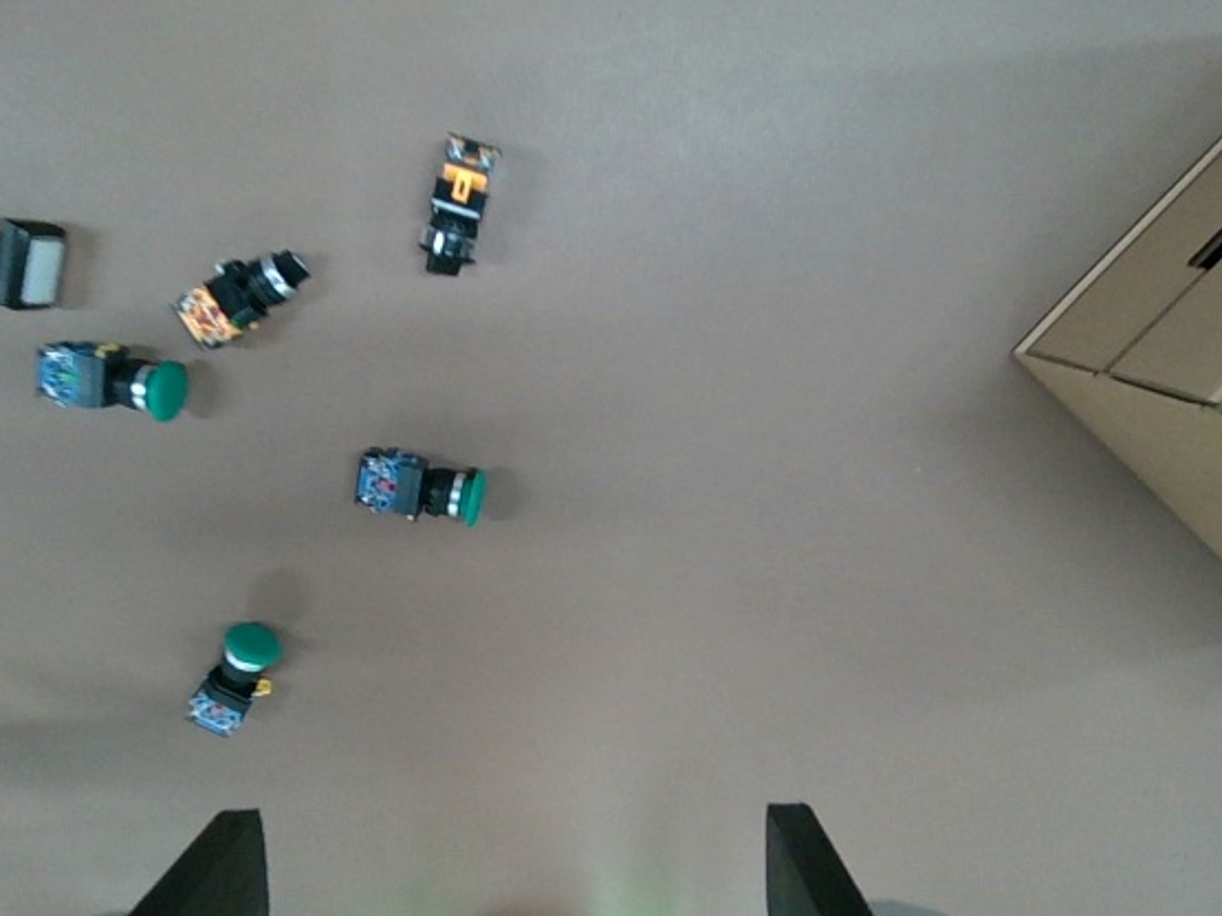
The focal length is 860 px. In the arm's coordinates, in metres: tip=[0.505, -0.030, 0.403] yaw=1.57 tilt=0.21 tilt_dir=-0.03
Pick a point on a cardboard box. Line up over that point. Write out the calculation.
Cardboard box: pixel (1185, 399)
Spot straight below the gripper: (552, 403)
Offset right in the picture ≈ 0.298 m
Offset up in the picture ≈ 0.030 m
Picture right, in the arm's axes = (cos(yaw), sin(yaw)) = (cos(1.57), sin(1.57)) = (0.001, 1.000)
Picture up, in the arm's axes = (-sin(yaw), cos(yaw)) = (-1.000, 0.001)
Move = offset right · picture right + offset up · picture up = 0.298 · (0.001, 1.000) + 0.030 · (-1.000, 0.001) = (-0.030, 0.298) m
New position = tip + move = (0.505, -0.030) + (-0.030, 0.298) = (0.475, 0.268) m
Length of the move = √((-0.030)² + 0.298²) = 0.300 m
Lined up already (within 0.02 m)? 0.300 ≥ 0.02, so no
